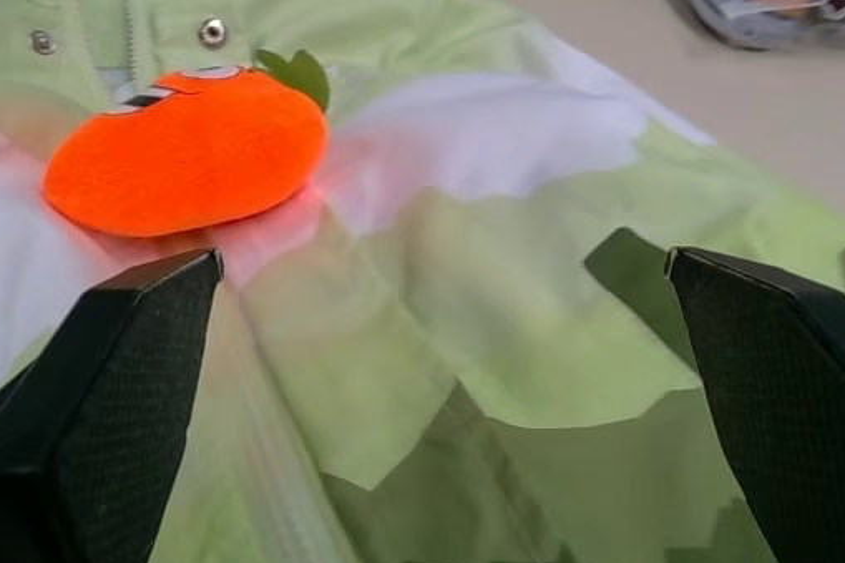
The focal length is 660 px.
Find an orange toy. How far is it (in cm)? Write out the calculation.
Position in the image: (211, 146)
Opposite edges: (43, 182), (325, 119)
Span in pixels = √((325 - 43)² + (182 - 119)²) = 289 px
Physical span ≈ 7.6 cm
Depth = focal length · physical span / span in pixels = 660 · 7.6 / 289 = 17.4 cm
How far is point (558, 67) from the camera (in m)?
0.260
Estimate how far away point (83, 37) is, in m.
0.262
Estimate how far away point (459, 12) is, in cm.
31.5
